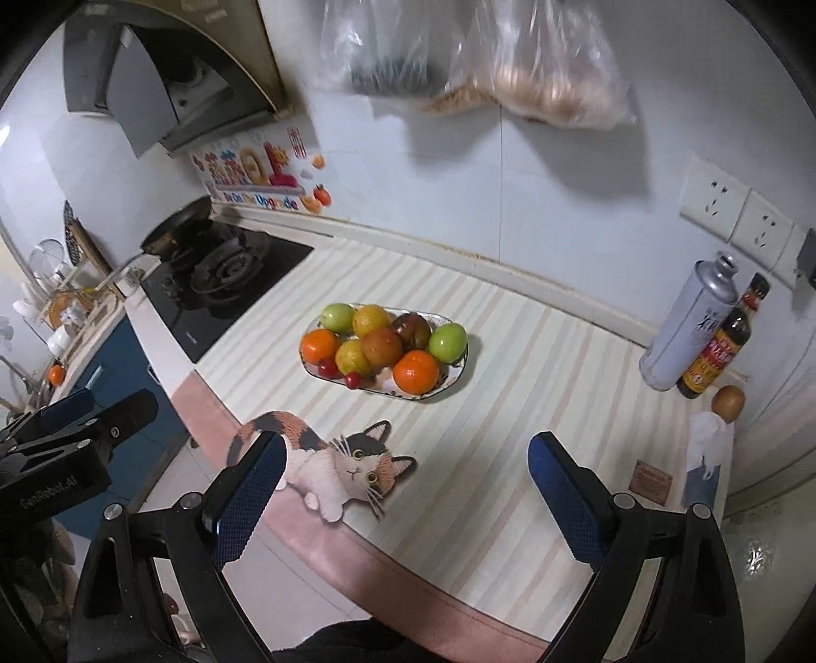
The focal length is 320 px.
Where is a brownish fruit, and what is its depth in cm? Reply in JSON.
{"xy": [381, 343], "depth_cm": 42.0}
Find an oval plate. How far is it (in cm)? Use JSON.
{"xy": [383, 385], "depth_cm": 47.2}
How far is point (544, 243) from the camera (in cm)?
45.9
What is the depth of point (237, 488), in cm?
7.9
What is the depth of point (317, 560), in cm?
33.5
